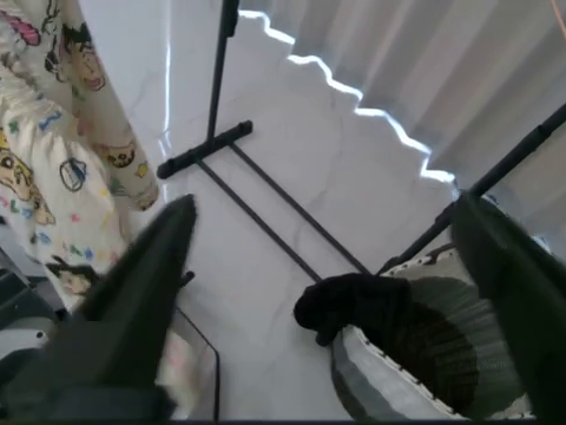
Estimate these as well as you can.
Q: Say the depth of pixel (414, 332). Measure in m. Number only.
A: 1.072
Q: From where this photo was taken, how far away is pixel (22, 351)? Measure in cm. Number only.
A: 47.1
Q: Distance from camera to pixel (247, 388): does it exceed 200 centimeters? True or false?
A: false
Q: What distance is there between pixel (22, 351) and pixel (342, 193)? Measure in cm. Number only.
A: 107.6
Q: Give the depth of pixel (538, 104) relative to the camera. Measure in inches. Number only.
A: 43.8
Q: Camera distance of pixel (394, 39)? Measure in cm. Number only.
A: 128.8
